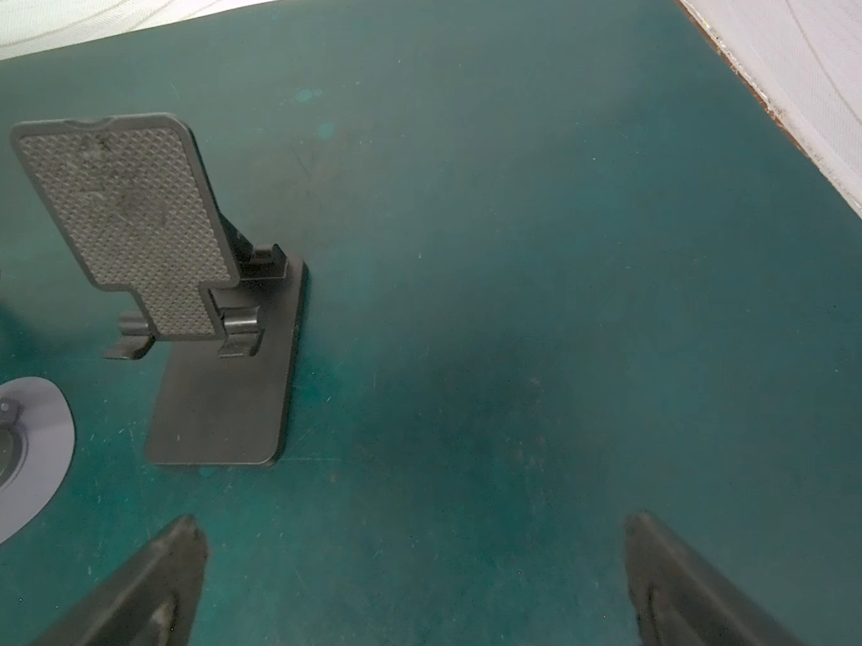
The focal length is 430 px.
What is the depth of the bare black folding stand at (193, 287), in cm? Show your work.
Actual size ≈ 15.4 cm
Edges: (120, 117), (269, 461)
Size in pixels = √((269 − 120)² + (461 − 117)²) = 375 px
Depth = focal length × actual size / size in pixels = 430 × 15.4 / 375 = 17.7 cm
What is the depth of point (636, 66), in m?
0.323
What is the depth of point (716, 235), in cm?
25.5
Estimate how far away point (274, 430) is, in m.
0.220
